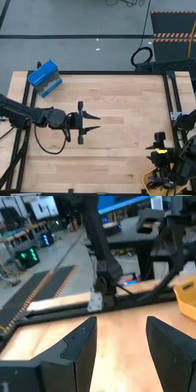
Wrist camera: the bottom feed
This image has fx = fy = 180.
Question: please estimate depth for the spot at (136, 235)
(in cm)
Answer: 89.5 centimeters

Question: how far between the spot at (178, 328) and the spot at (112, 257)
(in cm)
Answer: 28.4 centimeters

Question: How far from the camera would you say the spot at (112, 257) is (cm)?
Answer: 55.6 centimeters

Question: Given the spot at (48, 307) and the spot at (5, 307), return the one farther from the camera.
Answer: the spot at (5, 307)

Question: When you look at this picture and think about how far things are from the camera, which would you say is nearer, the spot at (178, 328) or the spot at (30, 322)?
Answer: the spot at (178, 328)

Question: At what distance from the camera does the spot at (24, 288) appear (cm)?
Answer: 347.7 centimeters

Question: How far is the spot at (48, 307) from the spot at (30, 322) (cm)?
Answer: 9.7 centimeters

